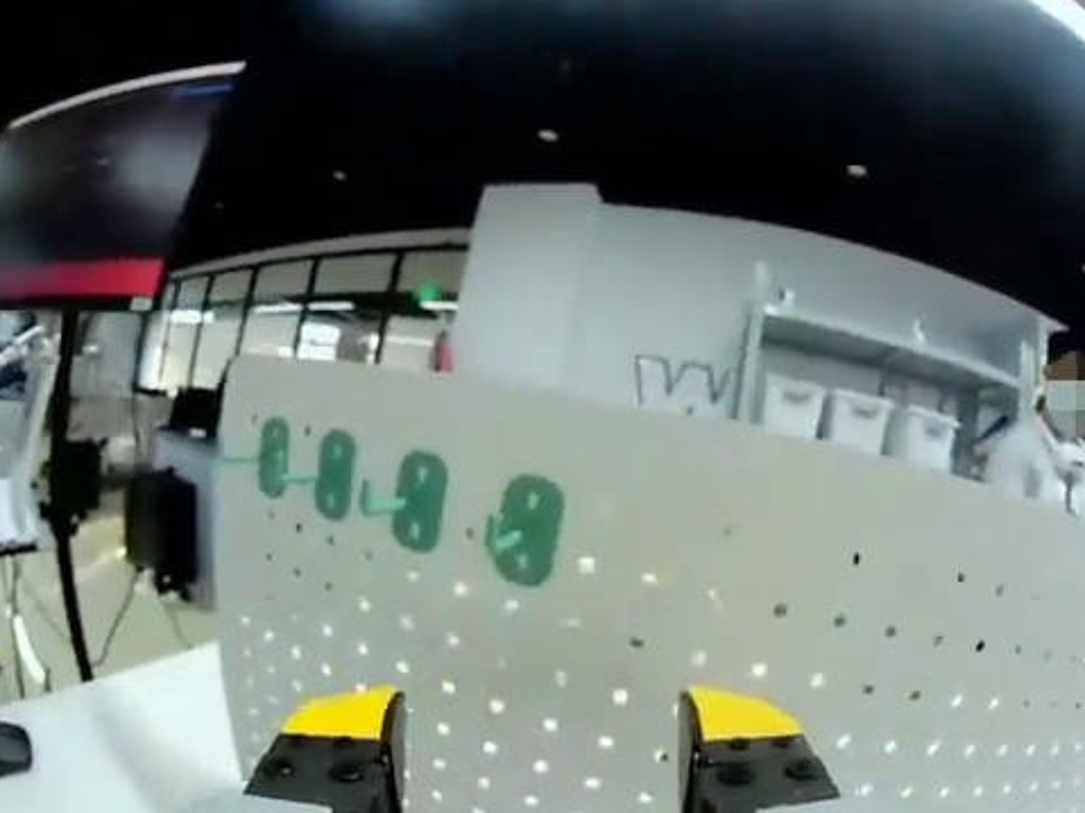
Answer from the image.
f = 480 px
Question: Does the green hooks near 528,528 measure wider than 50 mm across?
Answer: No

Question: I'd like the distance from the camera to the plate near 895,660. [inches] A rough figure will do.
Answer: ~6 in

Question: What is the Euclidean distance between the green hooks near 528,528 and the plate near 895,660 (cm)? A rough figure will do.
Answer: ~16 cm

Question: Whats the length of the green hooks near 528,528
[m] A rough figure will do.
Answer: ~0.04 m

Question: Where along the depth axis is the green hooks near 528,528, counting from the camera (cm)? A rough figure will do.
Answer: ~19 cm

